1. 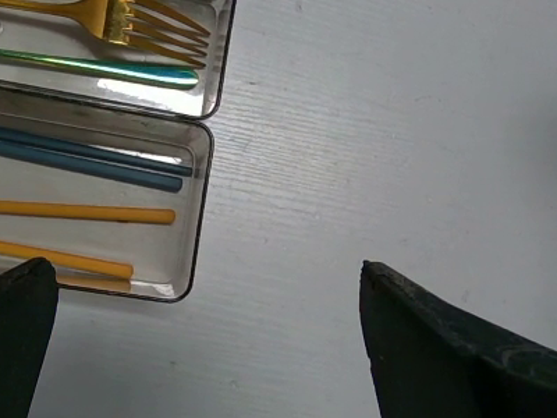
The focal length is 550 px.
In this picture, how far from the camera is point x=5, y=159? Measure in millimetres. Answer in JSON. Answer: {"answer_mm": 264}
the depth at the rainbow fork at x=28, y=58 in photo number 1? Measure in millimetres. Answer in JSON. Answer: {"answer_mm": 267}
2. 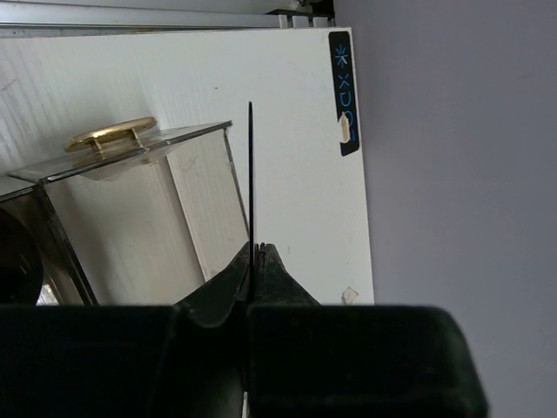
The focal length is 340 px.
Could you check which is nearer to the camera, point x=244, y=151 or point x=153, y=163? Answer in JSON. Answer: {"answer": "point x=153, y=163"}
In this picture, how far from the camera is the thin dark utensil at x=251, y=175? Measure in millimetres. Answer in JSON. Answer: {"answer_mm": 247}
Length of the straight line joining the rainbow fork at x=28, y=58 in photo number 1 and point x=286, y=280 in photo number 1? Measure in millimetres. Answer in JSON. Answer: {"answer_mm": 178}
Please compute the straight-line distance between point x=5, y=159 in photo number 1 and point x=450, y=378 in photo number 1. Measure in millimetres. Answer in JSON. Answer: {"answer_mm": 245}
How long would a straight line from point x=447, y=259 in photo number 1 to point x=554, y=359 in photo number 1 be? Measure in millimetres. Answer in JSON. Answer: {"answer_mm": 247}
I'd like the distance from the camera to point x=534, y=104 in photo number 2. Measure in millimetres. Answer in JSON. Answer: {"answer_mm": 253}
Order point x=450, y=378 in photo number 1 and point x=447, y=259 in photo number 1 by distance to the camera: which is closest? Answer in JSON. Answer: {"answer": "point x=450, y=378 in photo number 1"}
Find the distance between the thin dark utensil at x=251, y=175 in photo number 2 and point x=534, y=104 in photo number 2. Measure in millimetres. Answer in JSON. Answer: {"answer_mm": 218}
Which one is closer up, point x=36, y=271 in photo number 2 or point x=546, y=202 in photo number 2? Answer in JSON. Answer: {"answer": "point x=36, y=271 in photo number 2"}
